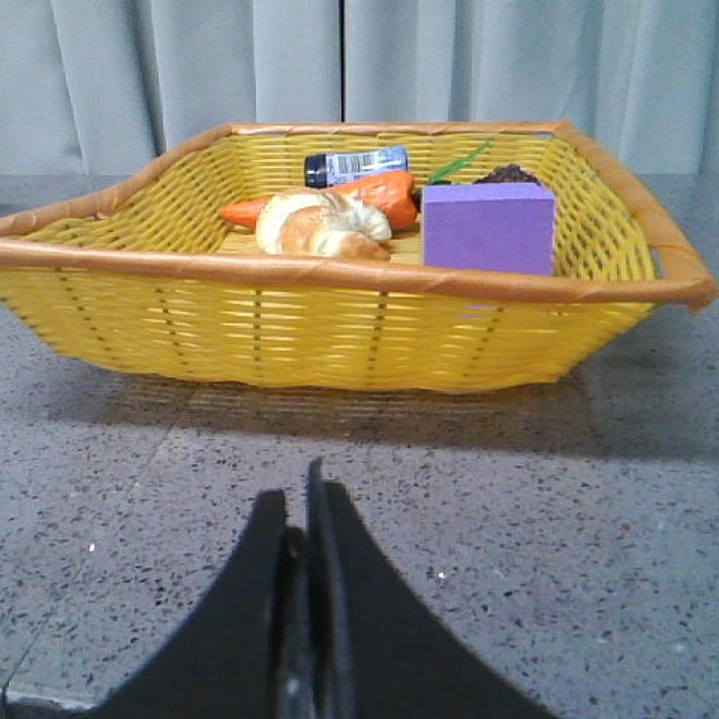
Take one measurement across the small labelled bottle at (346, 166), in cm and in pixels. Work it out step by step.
True size: about 7.6 cm
Edges: (305, 173), (406, 158)
Size in pixels = sqrt((406 - 305)^2 + (173 - 158)^2) = 102 px
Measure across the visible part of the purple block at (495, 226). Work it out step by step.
True size: about 6.0 cm
Edges: (423, 224), (554, 229)
Size in pixels = sqrt((554 - 423)^2 + (229 - 224)^2) = 131 px
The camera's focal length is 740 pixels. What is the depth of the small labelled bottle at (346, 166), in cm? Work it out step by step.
Depth = focal length * true size / size in pixels = 740 * 7.6 / 102 = 55.1 cm
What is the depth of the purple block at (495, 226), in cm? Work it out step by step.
Depth = focal length * true size / size in pixels = 740 * 6.0 / 131 = 33.9 cm
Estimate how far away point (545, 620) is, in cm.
21.3
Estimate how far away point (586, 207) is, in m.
0.402
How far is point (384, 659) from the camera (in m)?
0.069
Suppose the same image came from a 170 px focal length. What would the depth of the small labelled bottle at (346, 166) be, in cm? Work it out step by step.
Depth = focal length * true size / size in pixels = 170 * 7.6 / 102 = 12.7 cm
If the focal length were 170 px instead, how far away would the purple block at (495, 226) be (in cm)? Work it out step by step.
Depth = focal length * true size / size in pixels = 170 * 6.0 / 131 = 7.8 cm
